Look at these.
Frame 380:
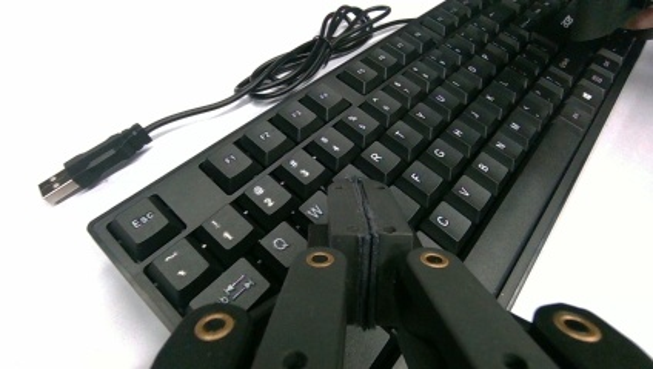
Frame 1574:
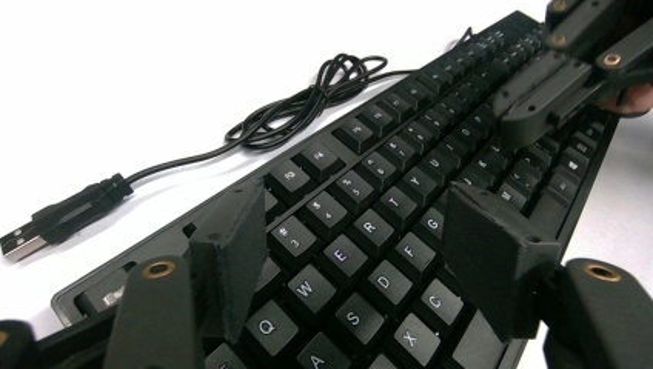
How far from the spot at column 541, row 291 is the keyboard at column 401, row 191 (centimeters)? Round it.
around 9 cm
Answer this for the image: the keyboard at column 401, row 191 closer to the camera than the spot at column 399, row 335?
nope
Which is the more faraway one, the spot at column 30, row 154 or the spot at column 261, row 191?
the spot at column 30, row 154
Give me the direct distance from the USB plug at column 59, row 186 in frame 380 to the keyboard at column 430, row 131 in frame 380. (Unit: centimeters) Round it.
around 16 cm
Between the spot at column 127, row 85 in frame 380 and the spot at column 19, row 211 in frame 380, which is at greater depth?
the spot at column 127, row 85 in frame 380
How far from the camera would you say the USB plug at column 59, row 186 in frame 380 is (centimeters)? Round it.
around 13 cm
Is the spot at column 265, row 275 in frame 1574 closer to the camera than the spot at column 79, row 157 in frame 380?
yep
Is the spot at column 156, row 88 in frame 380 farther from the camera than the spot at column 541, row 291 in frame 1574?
yep
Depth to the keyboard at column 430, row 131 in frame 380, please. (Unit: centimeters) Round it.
around 16 cm
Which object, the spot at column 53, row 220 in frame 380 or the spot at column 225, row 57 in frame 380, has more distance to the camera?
the spot at column 225, row 57 in frame 380
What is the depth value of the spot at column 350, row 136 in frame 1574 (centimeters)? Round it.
around 17 cm
